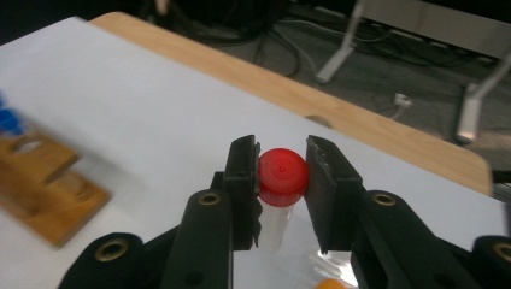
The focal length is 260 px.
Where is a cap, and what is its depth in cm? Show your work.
Location: (282, 170)
Edges: (283, 148), (283, 206)
Apparent size = 206 - 148 = 58 px
Actual size ~ 2.0 cm
Distance = focal length * actual size / apparent size = 260 * 2.0 / 58 = 9.0 cm
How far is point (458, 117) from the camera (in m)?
1.340
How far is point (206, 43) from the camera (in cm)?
160.8
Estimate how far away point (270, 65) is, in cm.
155.8
